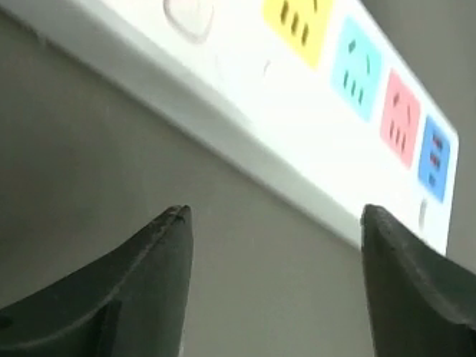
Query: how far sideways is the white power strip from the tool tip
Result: 1.0 centimetres to the left
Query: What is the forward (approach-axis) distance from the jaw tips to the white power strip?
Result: 4.7 centimetres
